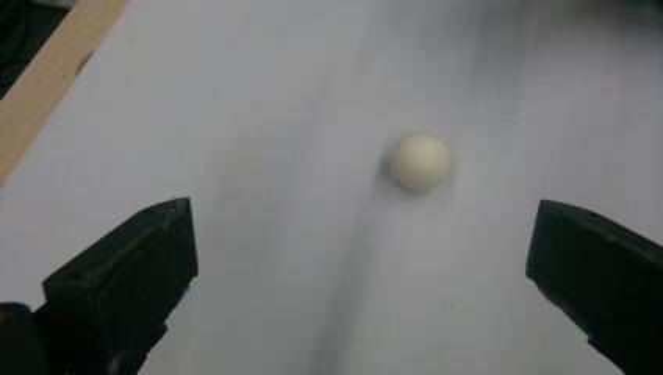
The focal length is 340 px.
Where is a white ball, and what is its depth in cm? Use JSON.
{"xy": [422, 153], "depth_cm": 22.1}
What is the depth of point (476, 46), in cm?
29.6
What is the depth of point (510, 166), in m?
0.252
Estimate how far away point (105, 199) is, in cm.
27.8
